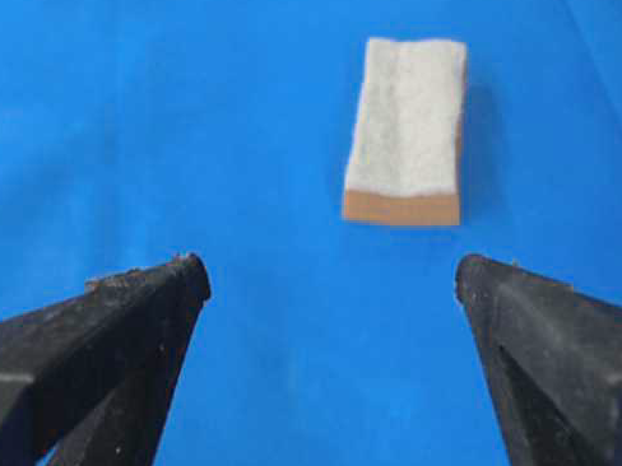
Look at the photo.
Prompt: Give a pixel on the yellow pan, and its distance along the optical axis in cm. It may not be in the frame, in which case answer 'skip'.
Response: skip

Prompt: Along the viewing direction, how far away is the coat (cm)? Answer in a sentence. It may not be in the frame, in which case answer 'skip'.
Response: skip

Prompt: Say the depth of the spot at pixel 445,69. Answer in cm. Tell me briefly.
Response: Close to 43.9 cm.

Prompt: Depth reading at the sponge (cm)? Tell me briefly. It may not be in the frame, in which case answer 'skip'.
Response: About 42.0 cm from the camera.

